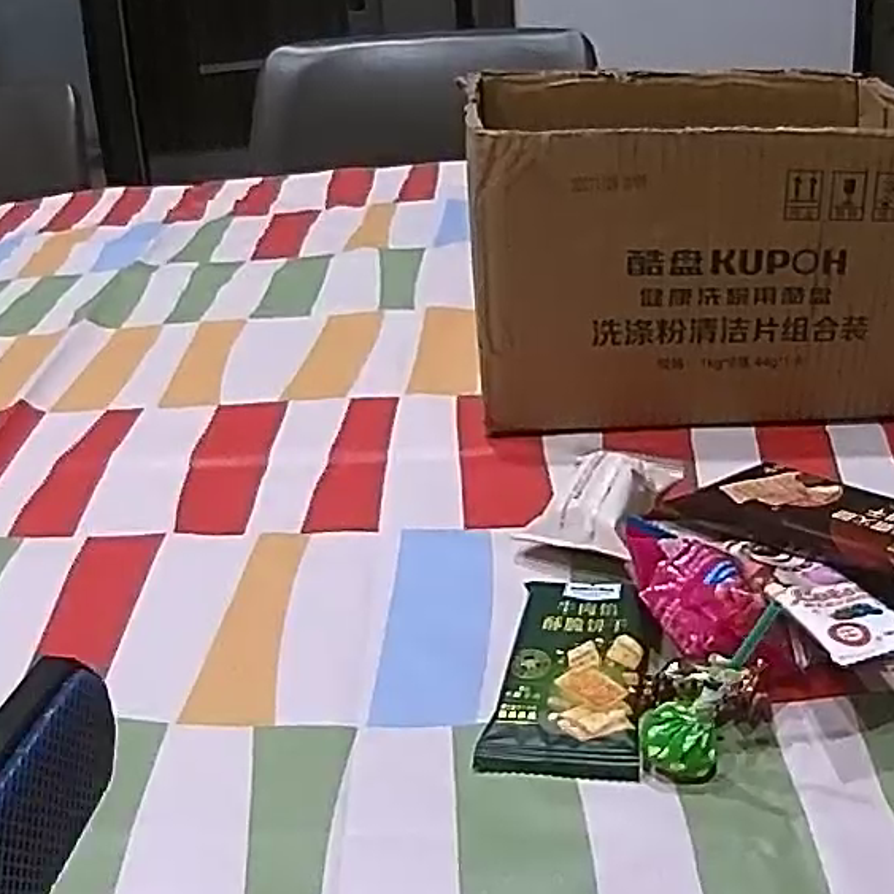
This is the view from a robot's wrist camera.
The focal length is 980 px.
[request] If you resized a life-size image of the green cracker pack to match the actual dimensions of the cardboard box at (653, 221), would you be shrinking it? Return JSON.
[reply] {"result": "no"}
[request] Should the robot plan a narrower path for the green cracker pack than for the cardboard box at (653, 221)? Return JSON.
[reply] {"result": "yes"}
[request] After mirroring the image left-to-right, is the green cracker pack on the right or left side? Return JSON.
[reply] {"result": "left"}
